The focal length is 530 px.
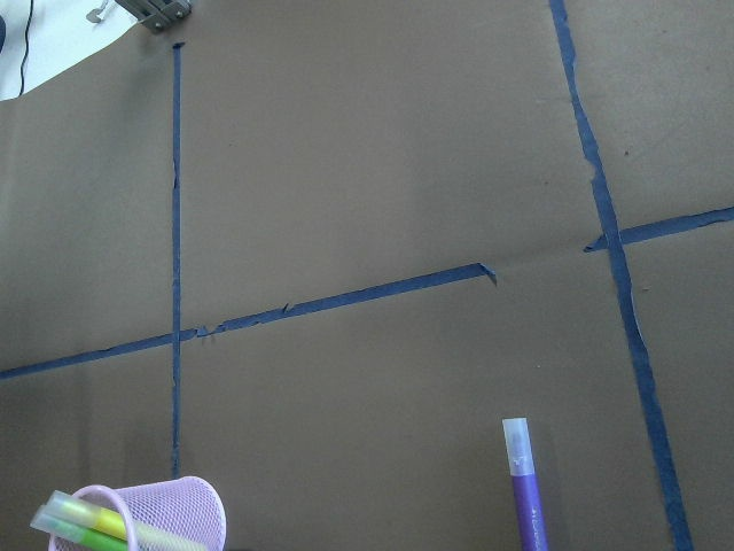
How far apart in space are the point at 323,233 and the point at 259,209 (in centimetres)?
8.0

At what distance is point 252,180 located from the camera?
0.52 m

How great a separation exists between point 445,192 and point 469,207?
24 mm

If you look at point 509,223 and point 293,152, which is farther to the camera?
point 293,152

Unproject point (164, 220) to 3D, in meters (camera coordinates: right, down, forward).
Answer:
(-0.216, -0.056, 0.561)

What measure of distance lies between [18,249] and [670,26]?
2.424 ft

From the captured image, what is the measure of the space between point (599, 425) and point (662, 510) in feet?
0.18

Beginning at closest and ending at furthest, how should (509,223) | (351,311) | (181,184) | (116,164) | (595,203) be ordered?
(595,203) < (509,223) < (351,311) < (181,184) < (116,164)

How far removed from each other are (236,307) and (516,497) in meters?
0.29

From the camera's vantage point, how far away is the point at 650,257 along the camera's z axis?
342mm

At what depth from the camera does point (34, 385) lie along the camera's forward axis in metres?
0.60

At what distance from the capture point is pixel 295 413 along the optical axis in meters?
0.44

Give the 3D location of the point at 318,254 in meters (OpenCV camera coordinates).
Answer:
(-0.044, -0.017, 0.462)

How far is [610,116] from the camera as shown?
1.225 ft

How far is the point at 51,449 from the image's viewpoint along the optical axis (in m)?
0.56

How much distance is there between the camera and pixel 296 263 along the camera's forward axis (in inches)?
18.51

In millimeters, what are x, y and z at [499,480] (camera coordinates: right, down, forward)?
(88, 138, 354)

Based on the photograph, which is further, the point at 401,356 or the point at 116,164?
the point at 116,164

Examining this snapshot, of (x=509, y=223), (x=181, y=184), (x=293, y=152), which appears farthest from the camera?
(x=181, y=184)

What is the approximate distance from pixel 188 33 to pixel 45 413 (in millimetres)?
456

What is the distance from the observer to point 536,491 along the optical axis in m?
0.33

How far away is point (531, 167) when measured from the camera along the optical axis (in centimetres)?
39.1

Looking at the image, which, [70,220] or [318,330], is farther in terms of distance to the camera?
[70,220]
